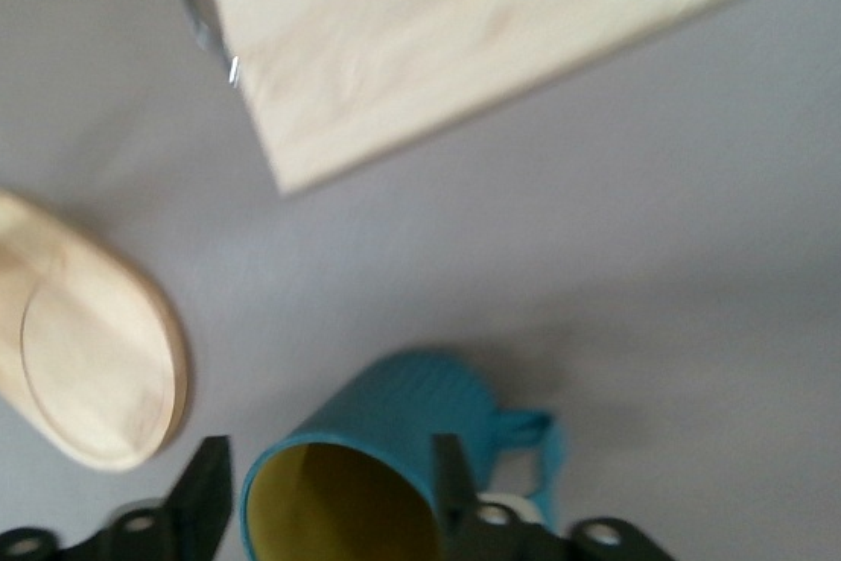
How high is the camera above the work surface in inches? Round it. 10 inches
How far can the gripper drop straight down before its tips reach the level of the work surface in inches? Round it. 5 inches
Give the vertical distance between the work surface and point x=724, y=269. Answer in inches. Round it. 0 inches
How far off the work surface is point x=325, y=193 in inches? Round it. 0 inches
